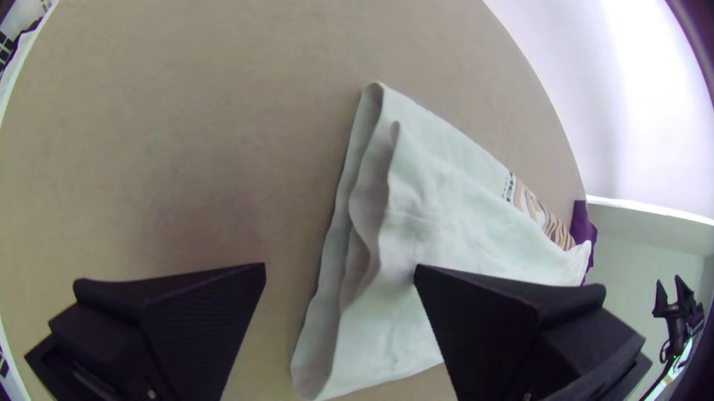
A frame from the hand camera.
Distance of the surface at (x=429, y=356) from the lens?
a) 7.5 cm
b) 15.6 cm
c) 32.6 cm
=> b
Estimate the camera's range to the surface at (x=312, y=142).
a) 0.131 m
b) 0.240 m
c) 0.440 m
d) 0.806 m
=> a
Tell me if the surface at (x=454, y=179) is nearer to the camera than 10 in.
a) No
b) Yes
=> b
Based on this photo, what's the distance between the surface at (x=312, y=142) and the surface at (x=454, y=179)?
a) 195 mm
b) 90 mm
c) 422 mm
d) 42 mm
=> b
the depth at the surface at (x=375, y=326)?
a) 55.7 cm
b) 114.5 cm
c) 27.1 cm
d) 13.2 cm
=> d
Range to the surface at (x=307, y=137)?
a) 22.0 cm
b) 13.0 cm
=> b
